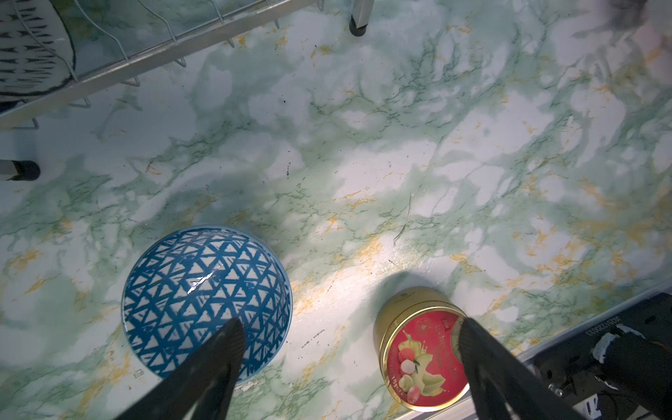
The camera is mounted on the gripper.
**left/right distance from the fingertips to the blue bowl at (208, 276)
(in mm)**
left by 117 millimeters

**What distance along the pointing axis separates the jaws from the blue bowl? (in mm)**
86 millimeters

